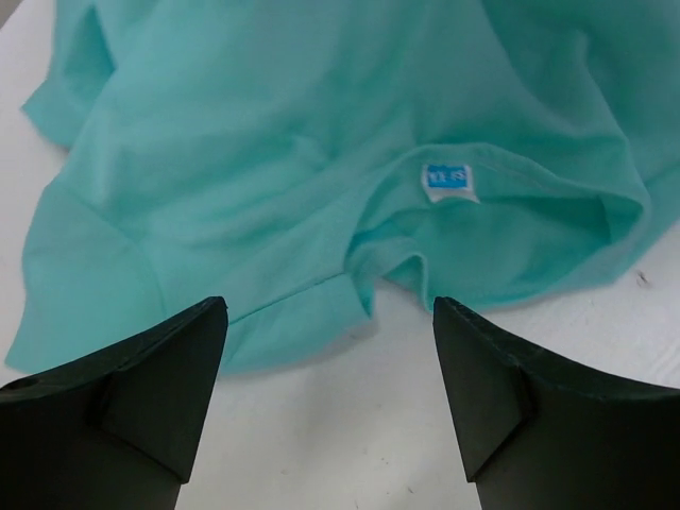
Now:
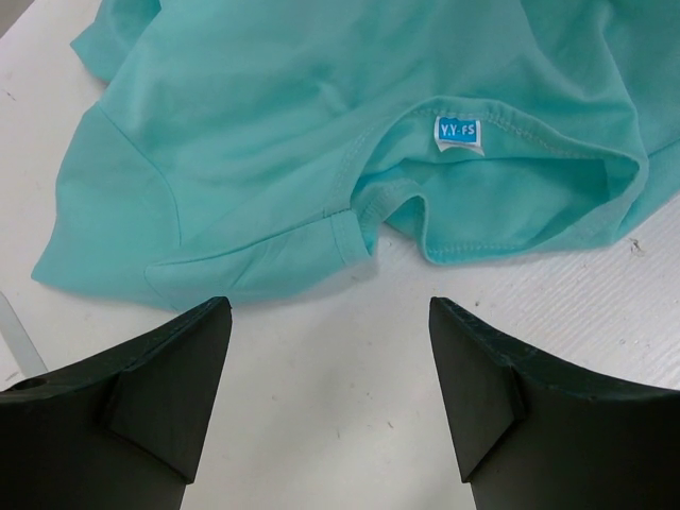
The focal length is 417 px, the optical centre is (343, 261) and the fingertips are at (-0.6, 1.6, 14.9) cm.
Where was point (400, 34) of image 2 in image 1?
[374, 78]
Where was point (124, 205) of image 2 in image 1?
[100, 279]
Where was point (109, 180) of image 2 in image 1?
[80, 254]
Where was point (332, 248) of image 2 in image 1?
[329, 315]
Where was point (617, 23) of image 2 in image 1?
[595, 52]
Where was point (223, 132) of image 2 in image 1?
[198, 194]
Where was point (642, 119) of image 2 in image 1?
[634, 148]
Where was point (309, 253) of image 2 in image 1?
[305, 321]
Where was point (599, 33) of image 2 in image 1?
[581, 64]
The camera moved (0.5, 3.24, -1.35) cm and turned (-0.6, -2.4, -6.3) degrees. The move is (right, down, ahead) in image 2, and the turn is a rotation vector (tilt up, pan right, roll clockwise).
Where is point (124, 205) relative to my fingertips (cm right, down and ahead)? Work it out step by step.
In image 1: (100, 279)
Lens distortion: small
With the camera's turn undone = (100, 279) rotated by (0.6, 2.4, 6.3) degrees = (123, 249)
Parallax in y = 249 - 205 = 44 px
Pixels from centre = 249 - 261 = -12 px
Depth = (focal length * move down - pixels from centre * move ahead) / parallax = (417 * 3.24 - (-12) * (-1.35)) / 44 = (1351.08 - 16.2) / 44 = 1334.88 / 44 = 30.3 cm
Right of the camera = (x - centre x) * depth / focal length = (124 - 343) * 30.3 / 417 = -15.9 cm
Down from the camera = (y - centre y) * depth / focal length = (205 - 261) * 30.3 / 417 = -4.1 cm
Offset = (right, down, depth) - fingertips = (-15.9, -4.1, 30.3) - (-0.6, 1.6, 14.9) = (-15.3, -5.7, 15.4) cm
Between the fingers? no
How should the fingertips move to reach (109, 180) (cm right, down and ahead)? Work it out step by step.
In image 1: (80, 254)
Lens distortion: small
With the camera's turn undone = (80, 254) rotated by (0.6, 2.4, 6.3) degrees = (106, 223)
Parallax in y = 223 - 180 = 43 px
Pixels from centre = 223 - 261 = -38 px
Depth = (focal length * move down - pixels from centre * move ahead) / parallax = (417 * 3.24 - (-38) * (-1.35)) / 43 = (1351.08 - 51.3) / 43 = 1299.78 / 43 = 30.2 cm
Right of the camera ≈ -17.1 cm
Down from the camera ≈ -5.9 cm
Offset = (right, down, depth) - fingertips = (-17.1, -5.9, 30.2) - (-0.6, 1.6, 14.9) = (-16.5, -7.5, 15.3) cm
Between the fingers? no
